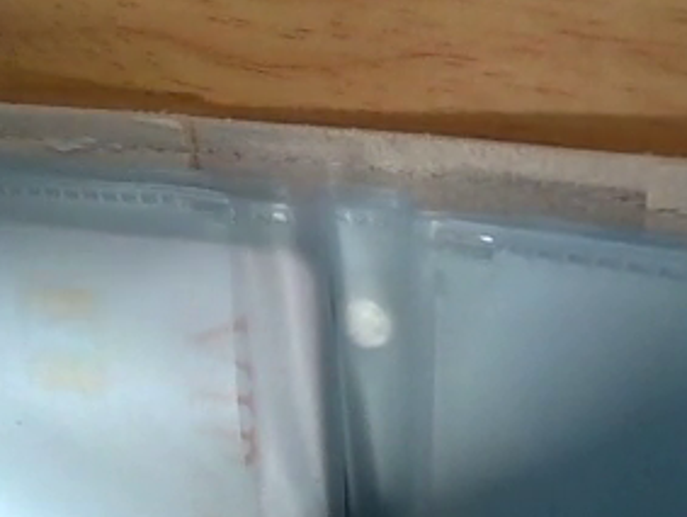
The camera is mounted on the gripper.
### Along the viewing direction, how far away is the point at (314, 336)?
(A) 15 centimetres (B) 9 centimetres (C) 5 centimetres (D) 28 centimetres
B

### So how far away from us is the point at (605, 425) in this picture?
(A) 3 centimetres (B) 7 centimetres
B

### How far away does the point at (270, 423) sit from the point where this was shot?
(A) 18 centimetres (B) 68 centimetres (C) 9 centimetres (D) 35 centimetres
C

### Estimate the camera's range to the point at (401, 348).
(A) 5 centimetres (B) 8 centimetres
B

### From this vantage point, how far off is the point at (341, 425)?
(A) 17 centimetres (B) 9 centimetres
B

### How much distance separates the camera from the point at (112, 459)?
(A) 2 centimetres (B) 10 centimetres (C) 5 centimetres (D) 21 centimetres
B

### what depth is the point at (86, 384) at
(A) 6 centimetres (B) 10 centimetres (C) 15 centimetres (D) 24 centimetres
B

